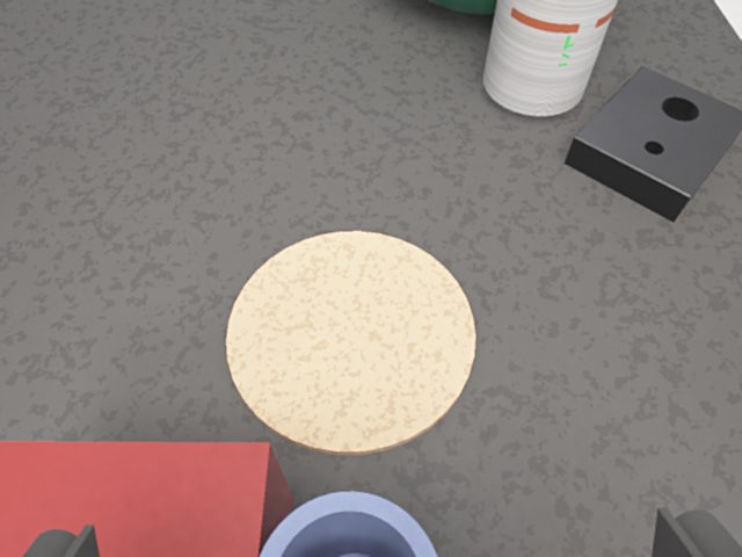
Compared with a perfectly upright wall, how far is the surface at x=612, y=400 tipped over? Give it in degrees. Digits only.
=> 90
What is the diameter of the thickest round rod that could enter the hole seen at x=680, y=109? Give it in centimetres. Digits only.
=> 1.8
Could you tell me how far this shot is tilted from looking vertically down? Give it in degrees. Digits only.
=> 34
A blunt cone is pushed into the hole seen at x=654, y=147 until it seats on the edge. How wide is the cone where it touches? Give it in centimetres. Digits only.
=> 0.9
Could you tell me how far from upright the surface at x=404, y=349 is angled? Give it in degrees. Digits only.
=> 90
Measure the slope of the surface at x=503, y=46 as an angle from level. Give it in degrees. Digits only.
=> 90
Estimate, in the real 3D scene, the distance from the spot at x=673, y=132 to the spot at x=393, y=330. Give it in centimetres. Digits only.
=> 16.4
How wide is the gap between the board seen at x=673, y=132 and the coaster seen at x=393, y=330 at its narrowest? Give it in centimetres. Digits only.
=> 9.0
